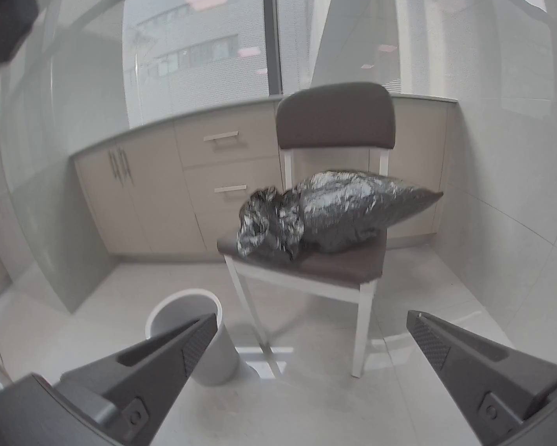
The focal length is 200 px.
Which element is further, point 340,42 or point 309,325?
point 340,42

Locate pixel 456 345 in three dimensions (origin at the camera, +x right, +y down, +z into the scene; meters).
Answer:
(0.061, 0.045, 0.048)

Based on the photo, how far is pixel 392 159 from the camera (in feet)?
2.47

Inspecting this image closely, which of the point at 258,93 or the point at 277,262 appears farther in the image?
the point at 258,93

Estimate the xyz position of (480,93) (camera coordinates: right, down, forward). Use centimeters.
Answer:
(74.0, -49.1, 44.1)

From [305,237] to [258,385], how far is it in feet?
1.76

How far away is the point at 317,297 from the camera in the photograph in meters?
0.84

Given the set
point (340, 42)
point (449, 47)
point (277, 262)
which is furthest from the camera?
point (340, 42)

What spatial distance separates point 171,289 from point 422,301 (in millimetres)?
1199

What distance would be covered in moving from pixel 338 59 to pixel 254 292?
1.39 m

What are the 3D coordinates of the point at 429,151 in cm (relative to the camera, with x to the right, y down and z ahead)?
(65.3, -31.6, 70.6)

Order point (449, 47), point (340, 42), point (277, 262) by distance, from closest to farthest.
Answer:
point (277, 262) → point (449, 47) → point (340, 42)

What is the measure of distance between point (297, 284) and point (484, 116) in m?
0.88

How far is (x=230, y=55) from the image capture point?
3.457 ft

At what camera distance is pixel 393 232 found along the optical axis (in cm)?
92.1

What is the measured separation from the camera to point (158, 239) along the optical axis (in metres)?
1.08

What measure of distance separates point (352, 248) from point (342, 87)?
47.7 cm

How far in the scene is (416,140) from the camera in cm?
69.5

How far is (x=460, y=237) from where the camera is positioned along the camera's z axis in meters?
0.70

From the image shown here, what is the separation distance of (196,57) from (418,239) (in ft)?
5.85

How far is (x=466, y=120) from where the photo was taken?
0.55 meters

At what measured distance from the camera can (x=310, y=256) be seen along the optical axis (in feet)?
1.20

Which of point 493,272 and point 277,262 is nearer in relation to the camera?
point 277,262
